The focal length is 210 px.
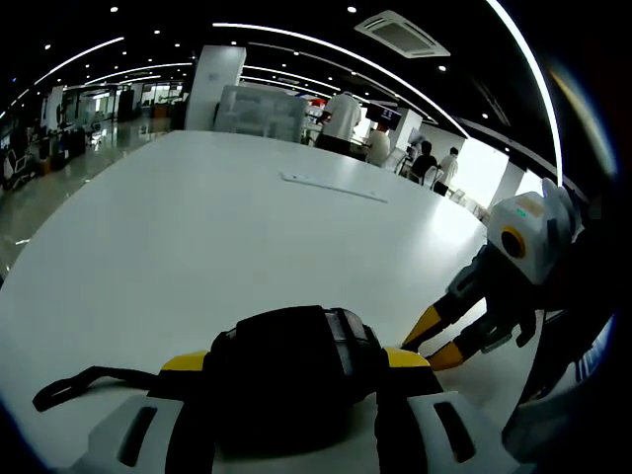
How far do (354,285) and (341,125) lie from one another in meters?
2.832

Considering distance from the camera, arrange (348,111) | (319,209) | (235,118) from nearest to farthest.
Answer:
(319,209)
(235,118)
(348,111)

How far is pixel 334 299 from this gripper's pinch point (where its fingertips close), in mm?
93

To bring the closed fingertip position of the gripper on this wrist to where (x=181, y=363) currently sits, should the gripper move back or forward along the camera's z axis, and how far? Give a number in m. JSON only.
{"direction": "back", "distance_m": 0.046}

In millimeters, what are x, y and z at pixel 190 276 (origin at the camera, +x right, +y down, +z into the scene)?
(-108, 25, 173)

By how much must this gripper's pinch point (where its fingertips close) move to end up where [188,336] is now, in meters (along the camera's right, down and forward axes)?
(-0.092, 0.006, 0.015)

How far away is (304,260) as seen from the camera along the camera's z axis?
0.239 metres

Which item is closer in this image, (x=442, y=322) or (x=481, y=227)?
(x=442, y=322)

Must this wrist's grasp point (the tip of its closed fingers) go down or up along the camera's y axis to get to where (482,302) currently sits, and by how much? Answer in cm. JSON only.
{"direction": "down", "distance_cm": 4.1}

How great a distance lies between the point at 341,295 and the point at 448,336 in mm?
155

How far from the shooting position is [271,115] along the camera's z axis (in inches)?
36.01

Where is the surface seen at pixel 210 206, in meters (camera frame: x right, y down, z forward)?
(-0.135, -0.062, 0.272)

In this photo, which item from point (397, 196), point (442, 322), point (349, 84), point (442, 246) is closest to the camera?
point (442, 322)

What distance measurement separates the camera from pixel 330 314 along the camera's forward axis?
87mm

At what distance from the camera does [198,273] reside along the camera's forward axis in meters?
0.180

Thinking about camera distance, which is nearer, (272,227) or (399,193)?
(272,227)

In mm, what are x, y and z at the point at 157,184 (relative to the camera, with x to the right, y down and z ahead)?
(-257, -115, 284)

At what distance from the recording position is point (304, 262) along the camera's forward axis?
0.237 m

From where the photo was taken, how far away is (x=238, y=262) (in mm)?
207

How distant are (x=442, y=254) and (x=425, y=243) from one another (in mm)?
50

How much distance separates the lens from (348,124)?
95.93 inches

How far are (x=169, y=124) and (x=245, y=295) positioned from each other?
17.560 ft

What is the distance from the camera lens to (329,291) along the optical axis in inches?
8.32

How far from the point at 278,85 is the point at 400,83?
3.583 metres

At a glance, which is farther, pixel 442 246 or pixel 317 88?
pixel 317 88

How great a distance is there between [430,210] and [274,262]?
0.652 meters

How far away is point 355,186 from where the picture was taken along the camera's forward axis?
543 mm
